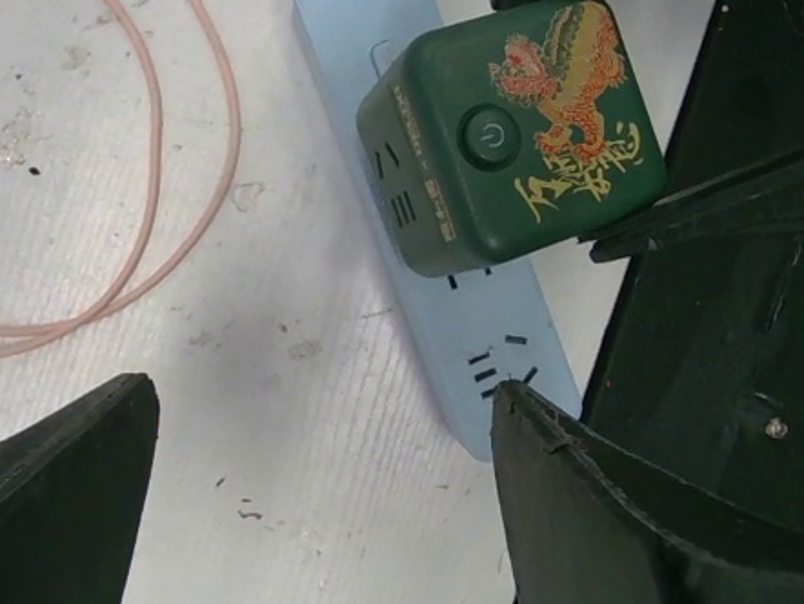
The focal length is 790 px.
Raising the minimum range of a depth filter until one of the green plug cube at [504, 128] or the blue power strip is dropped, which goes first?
the green plug cube
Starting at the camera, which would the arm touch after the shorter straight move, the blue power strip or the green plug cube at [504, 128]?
the green plug cube
